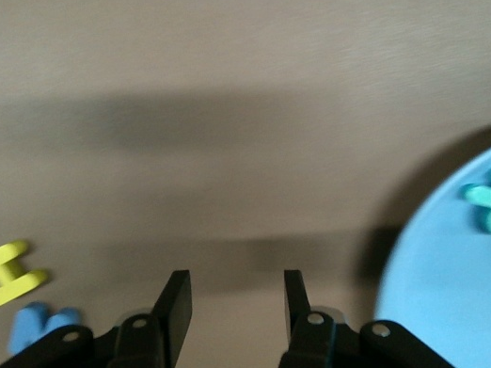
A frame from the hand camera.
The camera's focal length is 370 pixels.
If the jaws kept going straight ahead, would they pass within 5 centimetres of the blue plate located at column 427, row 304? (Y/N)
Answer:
N.
